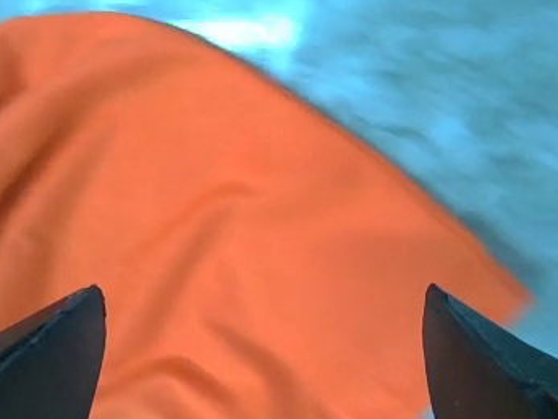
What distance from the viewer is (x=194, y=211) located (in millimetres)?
265

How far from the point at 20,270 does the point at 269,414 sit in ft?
0.414

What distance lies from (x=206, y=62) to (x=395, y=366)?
0.145 metres

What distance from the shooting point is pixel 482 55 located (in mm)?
230

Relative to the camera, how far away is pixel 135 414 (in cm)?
29.2

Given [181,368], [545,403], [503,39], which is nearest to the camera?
[545,403]

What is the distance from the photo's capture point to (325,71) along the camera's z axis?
244mm

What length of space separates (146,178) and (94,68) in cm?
4.8

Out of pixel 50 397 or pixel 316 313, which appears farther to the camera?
pixel 316 313

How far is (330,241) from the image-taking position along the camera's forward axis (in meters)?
0.256

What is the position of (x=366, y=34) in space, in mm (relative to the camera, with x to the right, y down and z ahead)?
(32, -65, 238)

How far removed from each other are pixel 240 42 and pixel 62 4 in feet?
0.253

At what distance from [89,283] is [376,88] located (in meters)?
0.151

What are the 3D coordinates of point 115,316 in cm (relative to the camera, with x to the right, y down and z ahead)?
(-7.3, 4.8, 28.3)

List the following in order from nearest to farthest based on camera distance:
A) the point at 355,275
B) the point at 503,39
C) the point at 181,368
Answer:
the point at 503,39 < the point at 355,275 < the point at 181,368

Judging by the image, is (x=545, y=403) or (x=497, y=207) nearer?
(x=545, y=403)

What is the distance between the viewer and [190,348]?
279 mm

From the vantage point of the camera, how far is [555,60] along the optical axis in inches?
8.88

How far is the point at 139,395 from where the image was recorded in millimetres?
289

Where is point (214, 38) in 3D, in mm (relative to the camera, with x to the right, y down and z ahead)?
(-25, -67, 251)

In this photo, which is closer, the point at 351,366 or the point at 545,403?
the point at 545,403

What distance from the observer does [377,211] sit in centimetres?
24.9

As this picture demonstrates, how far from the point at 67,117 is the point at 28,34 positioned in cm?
3.7
